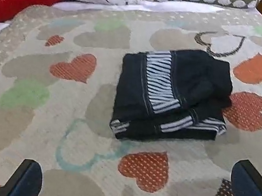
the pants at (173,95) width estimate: 14.8 centimetres.
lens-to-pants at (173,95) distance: 29.7 centimetres.
